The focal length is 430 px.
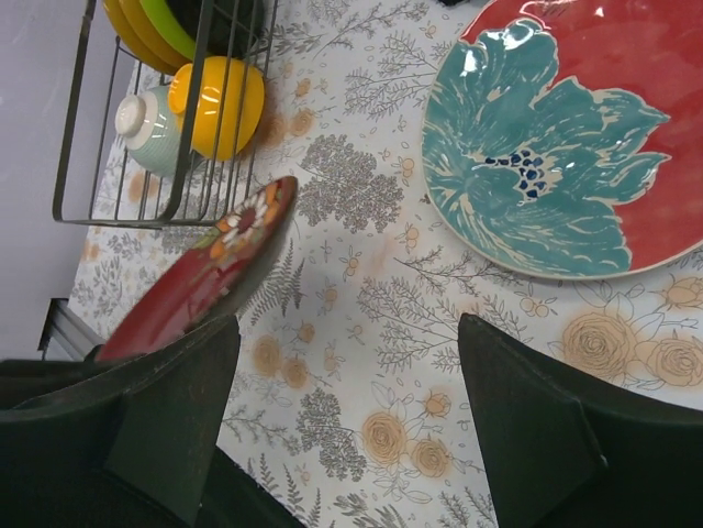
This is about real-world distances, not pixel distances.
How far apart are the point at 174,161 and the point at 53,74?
1.026 feet

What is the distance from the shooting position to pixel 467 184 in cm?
31.0

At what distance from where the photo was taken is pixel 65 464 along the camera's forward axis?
0.060 metres

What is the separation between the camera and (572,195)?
0.894 feet

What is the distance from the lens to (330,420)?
373mm

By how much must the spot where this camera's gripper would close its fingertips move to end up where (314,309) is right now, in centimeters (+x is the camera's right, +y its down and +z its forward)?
(-3.3, 1.8, 24.9)

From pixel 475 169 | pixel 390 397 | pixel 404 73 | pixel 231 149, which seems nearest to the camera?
pixel 475 169

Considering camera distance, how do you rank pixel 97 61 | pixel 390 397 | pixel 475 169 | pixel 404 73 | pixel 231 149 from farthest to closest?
pixel 97 61
pixel 231 149
pixel 404 73
pixel 390 397
pixel 475 169

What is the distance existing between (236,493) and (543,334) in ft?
1.086

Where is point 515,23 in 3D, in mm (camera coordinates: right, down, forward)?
(116, -173, 301)

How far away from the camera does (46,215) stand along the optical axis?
68.0 cm

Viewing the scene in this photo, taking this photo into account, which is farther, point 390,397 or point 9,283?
point 9,283

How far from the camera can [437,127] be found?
0.322m

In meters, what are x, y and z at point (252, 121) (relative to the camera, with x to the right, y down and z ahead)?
(-0.101, -0.149, 0.436)

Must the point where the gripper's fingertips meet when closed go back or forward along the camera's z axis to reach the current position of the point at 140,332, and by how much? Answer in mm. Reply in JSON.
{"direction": "forward", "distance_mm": 59}

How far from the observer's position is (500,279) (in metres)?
0.303

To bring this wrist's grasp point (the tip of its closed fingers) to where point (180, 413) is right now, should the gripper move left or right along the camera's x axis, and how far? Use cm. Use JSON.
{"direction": "left", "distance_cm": 3.8}

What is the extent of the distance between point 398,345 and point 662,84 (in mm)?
243

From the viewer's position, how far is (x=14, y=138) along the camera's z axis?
62.2 centimetres

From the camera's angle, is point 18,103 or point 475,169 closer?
point 475,169

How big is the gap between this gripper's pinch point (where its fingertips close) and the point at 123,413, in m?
0.084

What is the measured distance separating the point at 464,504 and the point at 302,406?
0.523ft

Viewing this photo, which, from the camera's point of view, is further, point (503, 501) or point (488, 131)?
point (488, 131)

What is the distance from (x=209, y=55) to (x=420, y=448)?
426 mm

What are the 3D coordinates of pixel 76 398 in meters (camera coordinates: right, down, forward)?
(-0.049, 0.023, 0.077)

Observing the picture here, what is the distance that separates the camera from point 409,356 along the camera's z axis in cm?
33.6

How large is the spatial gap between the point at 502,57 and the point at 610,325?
0.649 ft
